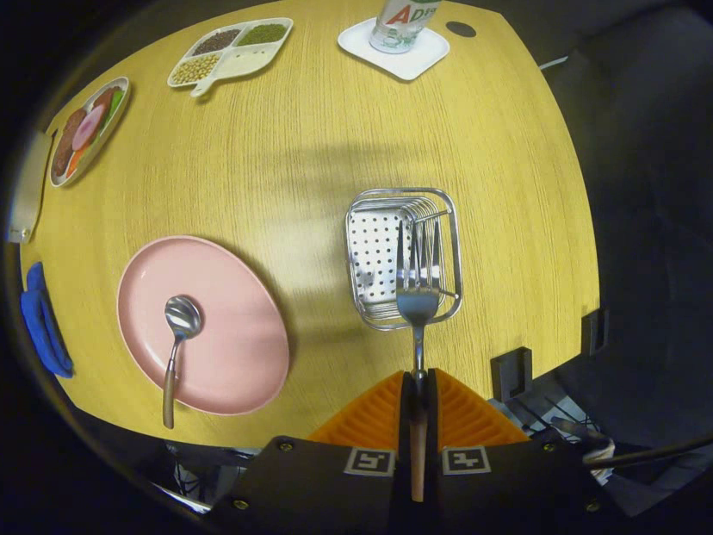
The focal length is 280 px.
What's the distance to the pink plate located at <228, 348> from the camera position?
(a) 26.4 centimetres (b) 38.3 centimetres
(a) 26.4 centimetres
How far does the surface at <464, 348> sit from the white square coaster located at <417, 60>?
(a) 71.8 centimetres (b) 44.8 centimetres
(b) 44.8 centimetres
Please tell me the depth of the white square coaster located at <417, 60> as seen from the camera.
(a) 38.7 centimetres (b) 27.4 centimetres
(b) 27.4 centimetres
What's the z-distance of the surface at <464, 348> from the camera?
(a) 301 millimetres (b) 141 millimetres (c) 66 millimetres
(a) 301 millimetres
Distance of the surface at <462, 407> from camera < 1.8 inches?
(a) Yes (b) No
(b) No
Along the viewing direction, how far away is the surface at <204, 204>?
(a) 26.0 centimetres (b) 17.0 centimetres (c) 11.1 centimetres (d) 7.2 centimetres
(a) 26.0 centimetres
